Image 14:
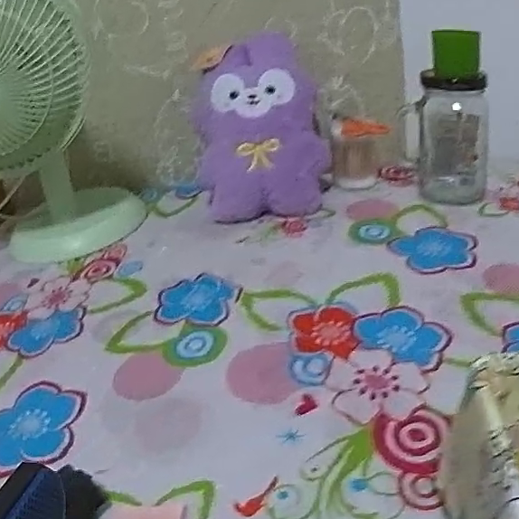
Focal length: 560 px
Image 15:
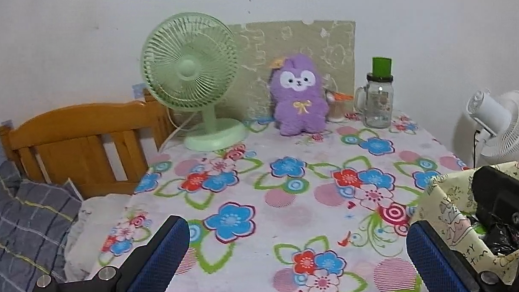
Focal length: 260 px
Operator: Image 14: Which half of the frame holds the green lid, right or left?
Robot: Right
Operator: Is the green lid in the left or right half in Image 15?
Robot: Right
